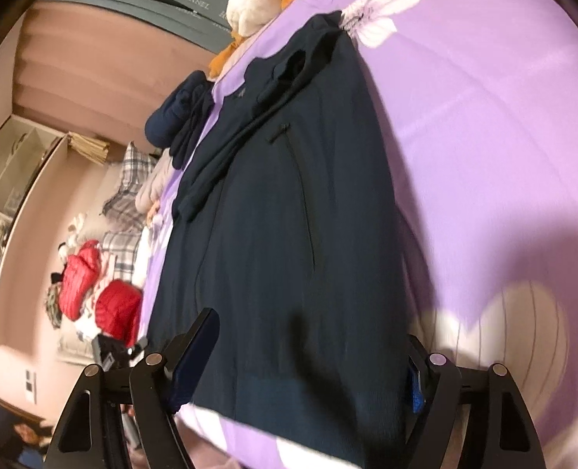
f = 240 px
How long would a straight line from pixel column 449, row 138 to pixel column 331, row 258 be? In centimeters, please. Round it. About 9 cm.
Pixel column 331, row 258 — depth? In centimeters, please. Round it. About 13 cm.
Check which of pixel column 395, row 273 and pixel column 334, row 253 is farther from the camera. Pixel column 334, row 253.
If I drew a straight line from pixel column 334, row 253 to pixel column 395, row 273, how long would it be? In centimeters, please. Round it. About 4 cm.
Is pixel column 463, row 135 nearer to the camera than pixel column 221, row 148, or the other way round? Pixel column 463, row 135.
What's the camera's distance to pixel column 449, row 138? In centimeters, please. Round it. About 10 cm.
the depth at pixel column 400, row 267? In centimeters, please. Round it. About 10 cm.
